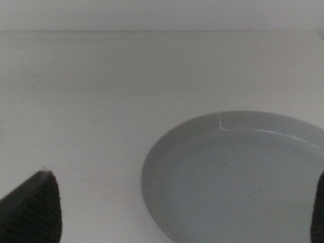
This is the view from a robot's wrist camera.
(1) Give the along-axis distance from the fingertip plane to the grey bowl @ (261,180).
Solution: 20.6 centimeters ahead.
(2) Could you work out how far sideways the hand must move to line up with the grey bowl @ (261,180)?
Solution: Roughly 7.6 centimeters right.
